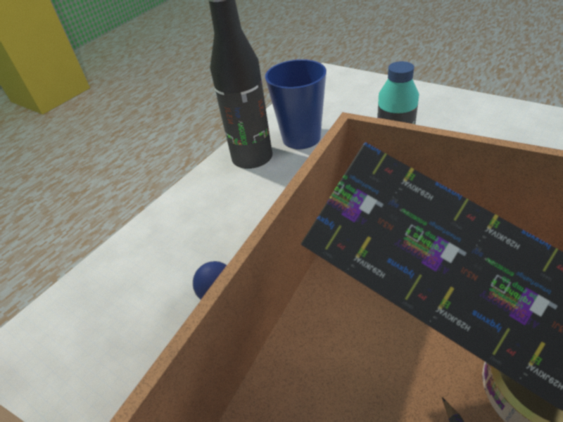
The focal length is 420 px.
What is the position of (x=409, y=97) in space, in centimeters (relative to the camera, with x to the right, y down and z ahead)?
(15.5, -13.7, 50.9)

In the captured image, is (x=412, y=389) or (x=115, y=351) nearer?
(x=412, y=389)

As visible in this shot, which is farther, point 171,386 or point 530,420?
point 530,420

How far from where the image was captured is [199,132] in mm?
1939

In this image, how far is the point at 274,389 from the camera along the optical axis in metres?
0.36

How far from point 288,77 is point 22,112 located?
2217 mm

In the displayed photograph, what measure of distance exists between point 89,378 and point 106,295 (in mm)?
91

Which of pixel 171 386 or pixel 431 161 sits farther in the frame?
pixel 431 161

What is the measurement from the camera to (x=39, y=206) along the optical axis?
167.4cm

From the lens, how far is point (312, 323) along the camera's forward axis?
397mm

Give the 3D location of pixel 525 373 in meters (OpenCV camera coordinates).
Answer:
(0.136, 0.091, 0.236)

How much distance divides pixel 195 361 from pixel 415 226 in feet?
0.55

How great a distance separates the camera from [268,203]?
1.737 ft

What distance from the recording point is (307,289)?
426 mm

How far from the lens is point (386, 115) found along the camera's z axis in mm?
528

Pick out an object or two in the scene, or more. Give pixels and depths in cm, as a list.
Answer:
- cup (298, 101): 54.1 cm

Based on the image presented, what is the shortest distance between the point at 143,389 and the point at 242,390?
5.15 inches

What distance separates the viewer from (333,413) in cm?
33.7
